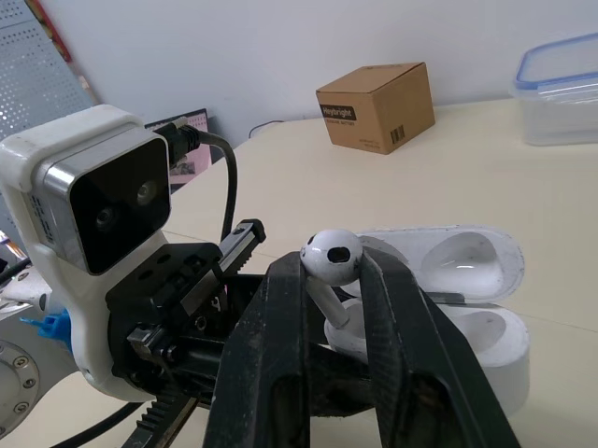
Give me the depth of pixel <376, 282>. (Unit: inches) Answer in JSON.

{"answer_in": 3.1}

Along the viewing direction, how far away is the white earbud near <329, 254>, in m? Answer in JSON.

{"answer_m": 0.095}

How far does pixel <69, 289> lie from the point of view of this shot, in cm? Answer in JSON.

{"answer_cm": 12.3}

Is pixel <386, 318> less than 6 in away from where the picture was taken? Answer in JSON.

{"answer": true}

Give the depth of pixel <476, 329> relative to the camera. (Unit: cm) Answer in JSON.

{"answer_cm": 9.4}

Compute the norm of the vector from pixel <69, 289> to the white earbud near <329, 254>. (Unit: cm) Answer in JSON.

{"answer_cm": 9.1}

